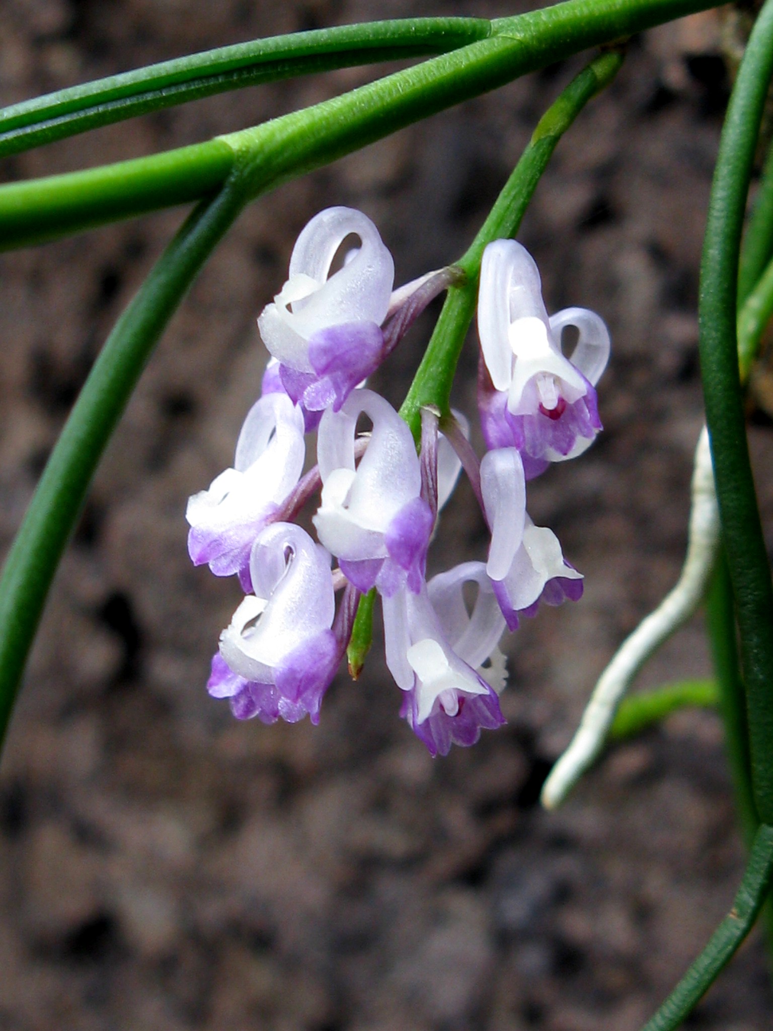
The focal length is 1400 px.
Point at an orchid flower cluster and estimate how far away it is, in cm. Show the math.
Pixel: (389, 488)
Edges: (318, 719), (446, 269)
Size in the image = sqrt((446 - 318)^2 + (719 - 269)^2) = 468 px
Real size: about 2.1 cm
Distance from the camera = focal length * real size / size in the image = 1400 * 2.1 / 468 = 6.3 cm
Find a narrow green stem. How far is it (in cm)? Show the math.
Pixel: (463, 293)
Edges: (350, 659), (612, 51)
Size in the image = sqrt((612 - 350)^2 + (659 - 51)^2) = 662 px
Real size: about 3.1 cm
Distance from the camera = focal length * real size / size in the image = 1400 * 3.1 / 662 = 6.6 cm
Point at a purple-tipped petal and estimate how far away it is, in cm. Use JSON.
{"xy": [455, 724], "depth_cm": 6.6}
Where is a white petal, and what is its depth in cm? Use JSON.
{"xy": [506, 303], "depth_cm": 6.4}
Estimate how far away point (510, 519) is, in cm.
6.4
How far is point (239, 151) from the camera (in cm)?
6.1
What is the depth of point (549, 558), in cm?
6.4
